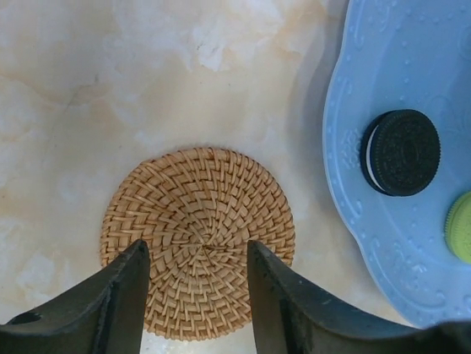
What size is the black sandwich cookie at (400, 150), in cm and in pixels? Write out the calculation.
Physical size ≈ 4.5 cm
Edge pixels: (400, 110), (400, 196)
Size in pixels = 196 - 110 = 86 px
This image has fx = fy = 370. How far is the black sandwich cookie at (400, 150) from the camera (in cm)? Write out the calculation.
Depth = focal length · physical size / size in pixels = 370 · 4.5 / 86 = 19.4 cm
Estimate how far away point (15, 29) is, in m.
0.150
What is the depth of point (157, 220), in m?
0.171
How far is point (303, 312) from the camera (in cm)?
7.8
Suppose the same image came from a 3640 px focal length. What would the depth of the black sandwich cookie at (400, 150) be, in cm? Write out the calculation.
Depth = focal length · physical size / size in pixels = 3640 · 4.5 / 86 = 190.5 cm
